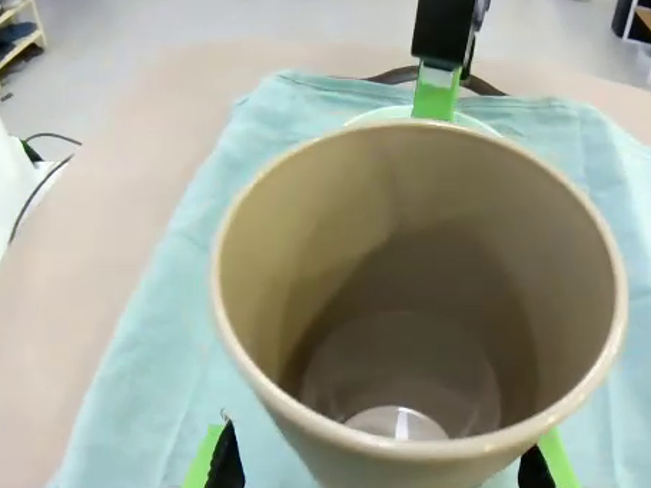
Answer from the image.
Q1. camera to the point at (478,202) longer than camera to the point at (7,441)?
A1. Nope.

Q2. I want to know how far the point at (98,282) is from the camera. [meters]
A2. 0.32

Q3. Guess how far the point at (563,0) is from the lens. [meters]
A3. 2.89

